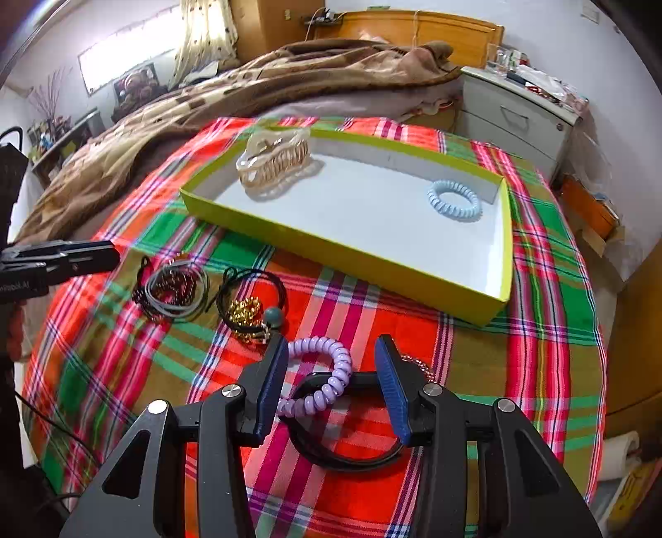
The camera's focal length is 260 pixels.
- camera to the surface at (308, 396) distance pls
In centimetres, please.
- 11.0 cm
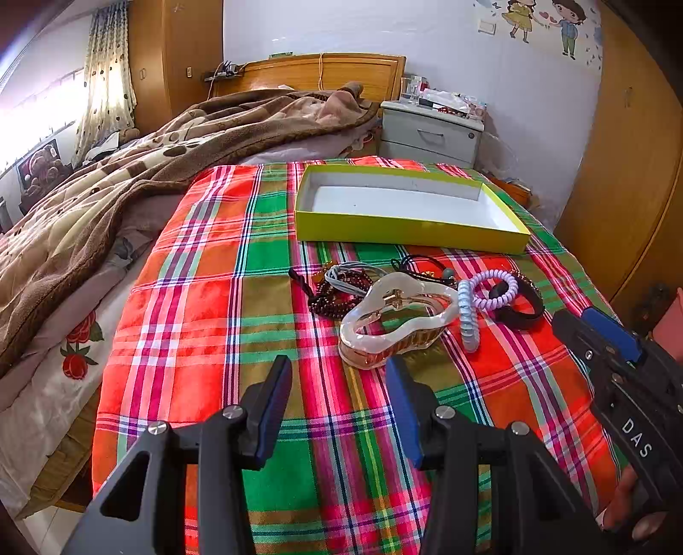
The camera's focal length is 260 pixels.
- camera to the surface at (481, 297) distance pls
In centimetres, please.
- 22.2 cm
